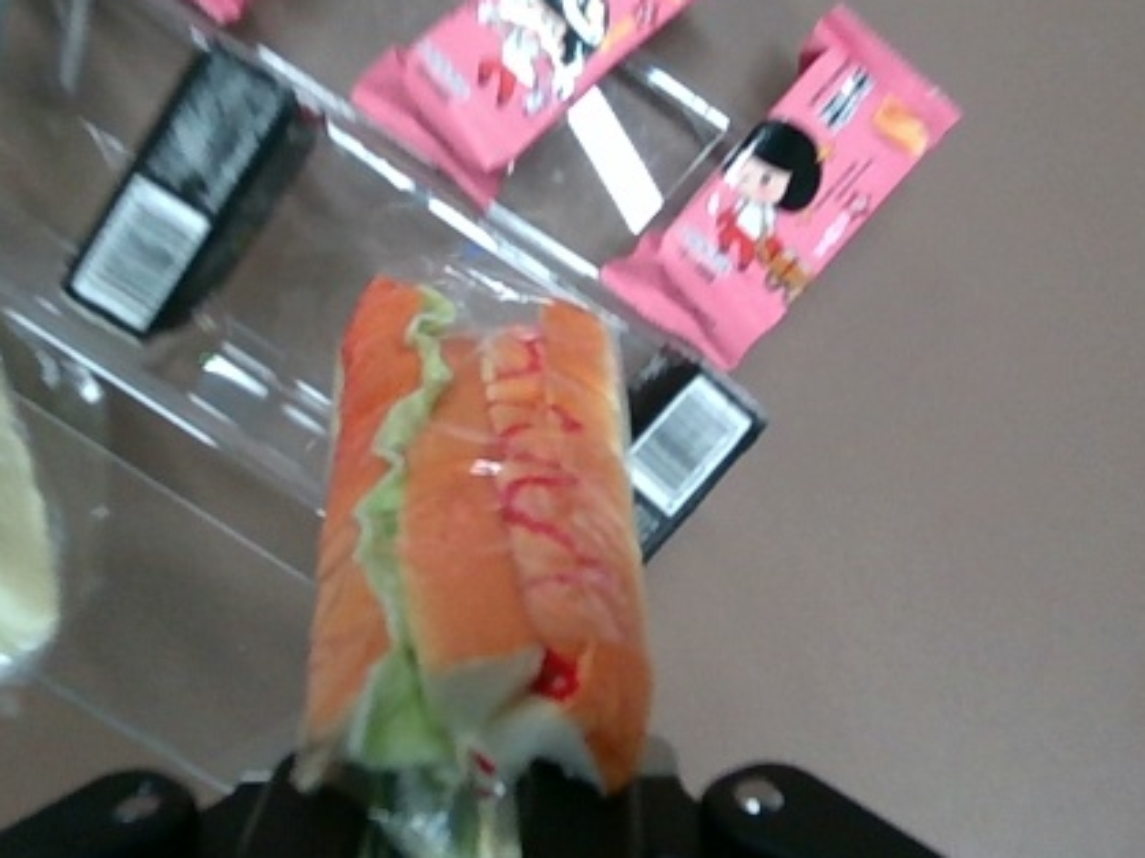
What would you say the width of the sandwich @ 474,534 is? Round it. The sandwich @ 474,534 is approximately 4cm in width.
